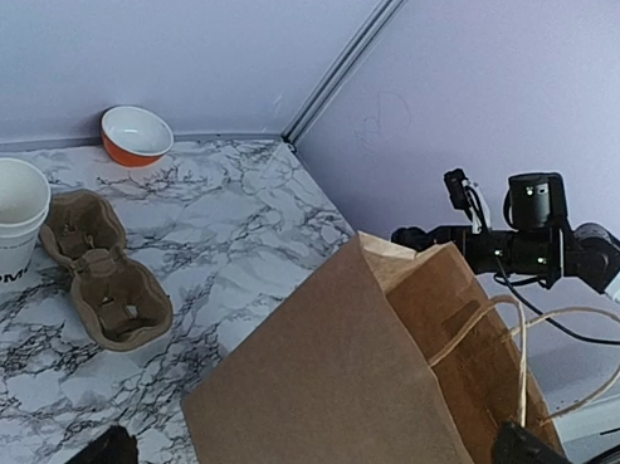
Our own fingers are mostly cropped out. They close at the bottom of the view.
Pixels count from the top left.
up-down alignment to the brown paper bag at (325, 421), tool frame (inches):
down by 5
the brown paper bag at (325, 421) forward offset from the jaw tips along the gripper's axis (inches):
5
